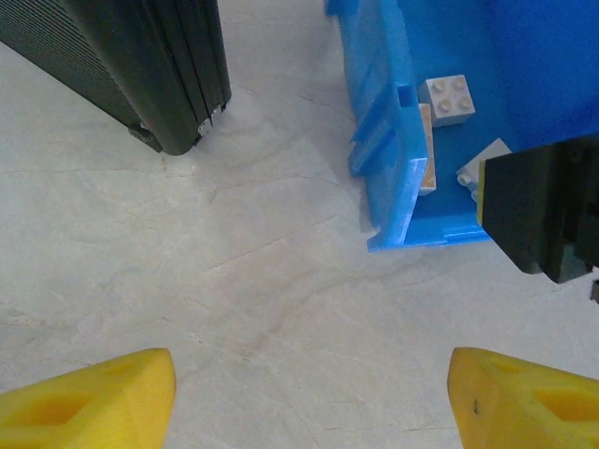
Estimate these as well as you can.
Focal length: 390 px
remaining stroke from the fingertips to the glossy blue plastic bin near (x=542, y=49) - 0.229 m.
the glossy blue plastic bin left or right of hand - Right.
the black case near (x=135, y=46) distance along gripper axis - 0.099 m.
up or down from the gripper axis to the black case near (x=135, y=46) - Up.
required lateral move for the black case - Left.
